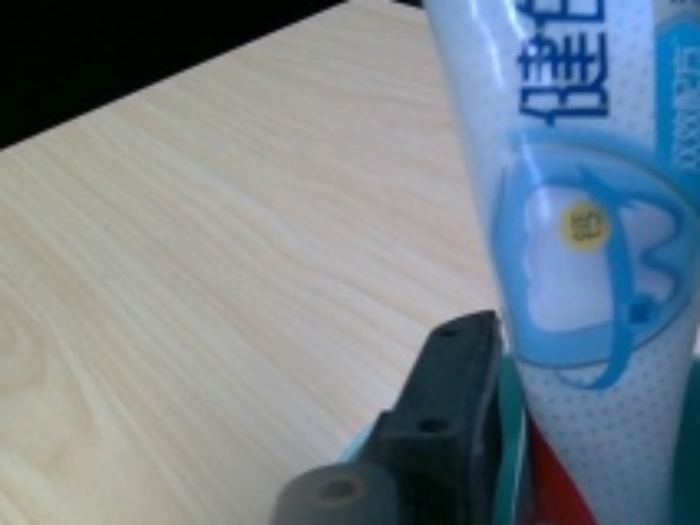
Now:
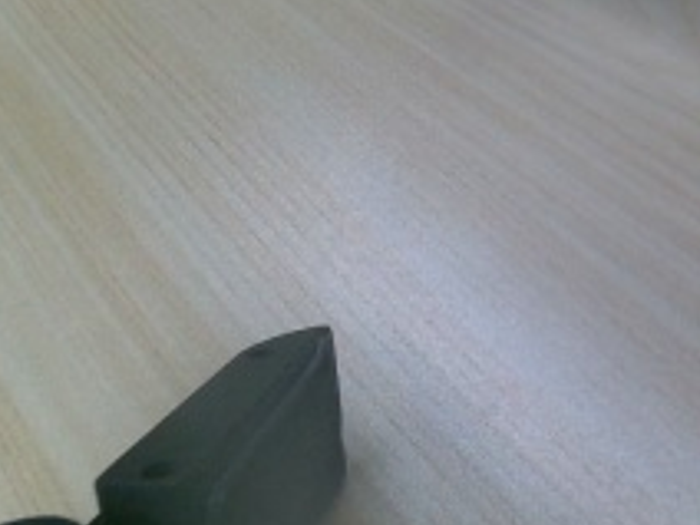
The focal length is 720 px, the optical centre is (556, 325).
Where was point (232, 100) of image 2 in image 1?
out of view
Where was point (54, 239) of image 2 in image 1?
out of view
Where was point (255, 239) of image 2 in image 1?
out of view
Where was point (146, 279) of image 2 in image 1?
out of view
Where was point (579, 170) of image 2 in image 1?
out of view
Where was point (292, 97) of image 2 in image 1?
out of view
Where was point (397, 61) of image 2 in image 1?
out of view
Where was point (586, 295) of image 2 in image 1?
out of view
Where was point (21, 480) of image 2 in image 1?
out of view
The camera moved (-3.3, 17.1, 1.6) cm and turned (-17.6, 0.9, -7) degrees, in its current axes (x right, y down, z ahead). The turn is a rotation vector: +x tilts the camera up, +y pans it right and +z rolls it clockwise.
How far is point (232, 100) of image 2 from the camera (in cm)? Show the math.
In image 1: out of view, so can't triangulate
Estimated depth ≈ 14.2 cm
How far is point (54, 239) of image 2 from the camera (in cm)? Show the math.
In image 1: out of view, so can't triangulate
Estimated depth ≈ 12.8 cm
